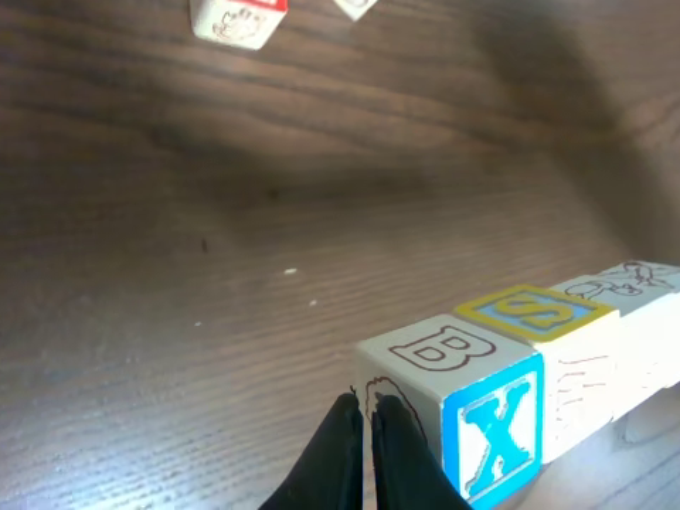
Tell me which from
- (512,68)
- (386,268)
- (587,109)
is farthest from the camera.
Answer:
(587,109)

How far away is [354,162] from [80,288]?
0.130 metres

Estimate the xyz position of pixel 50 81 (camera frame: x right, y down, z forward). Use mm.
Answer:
(-102, -61, 168)

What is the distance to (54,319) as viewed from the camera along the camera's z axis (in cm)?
16.1

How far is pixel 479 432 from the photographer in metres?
0.086

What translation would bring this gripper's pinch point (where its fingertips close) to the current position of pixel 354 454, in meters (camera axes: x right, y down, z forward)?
(-0.003, -0.003, -0.023)

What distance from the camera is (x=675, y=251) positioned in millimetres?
387

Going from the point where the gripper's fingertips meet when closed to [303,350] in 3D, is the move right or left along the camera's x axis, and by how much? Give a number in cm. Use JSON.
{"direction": "left", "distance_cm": 2.1}

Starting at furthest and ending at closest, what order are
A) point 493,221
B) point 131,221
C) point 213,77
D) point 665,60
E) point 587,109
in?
point 665,60
point 587,109
point 493,221
point 213,77
point 131,221

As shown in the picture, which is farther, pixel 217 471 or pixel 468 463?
pixel 217 471

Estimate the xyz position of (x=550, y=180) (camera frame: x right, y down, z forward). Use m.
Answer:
(0.144, -0.051, 0.305)

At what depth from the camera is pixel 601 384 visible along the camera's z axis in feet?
0.352

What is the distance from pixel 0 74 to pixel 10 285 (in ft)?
0.234

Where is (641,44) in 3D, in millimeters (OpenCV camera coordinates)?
(272, -190, 395)

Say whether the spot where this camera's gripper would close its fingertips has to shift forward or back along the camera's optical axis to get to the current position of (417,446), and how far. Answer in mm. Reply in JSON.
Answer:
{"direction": "back", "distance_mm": 26}

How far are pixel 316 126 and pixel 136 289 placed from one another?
10.7 cm

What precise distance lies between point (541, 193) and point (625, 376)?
209 mm

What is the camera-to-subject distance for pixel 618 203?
1.137 ft

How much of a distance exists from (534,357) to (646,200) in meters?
0.361

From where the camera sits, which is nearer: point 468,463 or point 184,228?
point 468,463

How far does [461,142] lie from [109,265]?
0.195m

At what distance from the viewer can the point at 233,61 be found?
20.2 centimetres

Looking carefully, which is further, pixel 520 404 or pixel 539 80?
pixel 539 80

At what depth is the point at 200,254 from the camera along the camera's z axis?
187 millimetres

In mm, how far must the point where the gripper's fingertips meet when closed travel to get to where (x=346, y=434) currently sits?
22

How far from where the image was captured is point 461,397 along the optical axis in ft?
0.270

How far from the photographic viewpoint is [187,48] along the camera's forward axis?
0.193m
